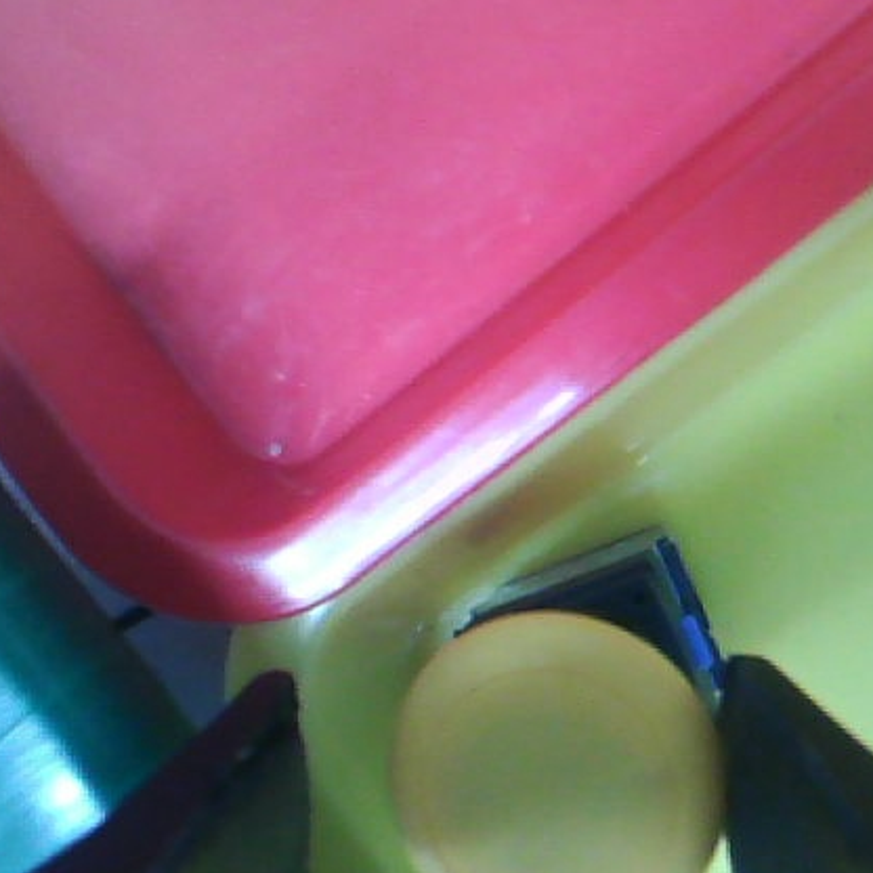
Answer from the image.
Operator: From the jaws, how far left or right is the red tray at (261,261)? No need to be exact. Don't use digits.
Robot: Five centimetres to the left
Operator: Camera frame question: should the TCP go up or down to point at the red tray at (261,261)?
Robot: Up
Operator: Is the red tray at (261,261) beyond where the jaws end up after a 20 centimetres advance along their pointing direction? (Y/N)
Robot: N
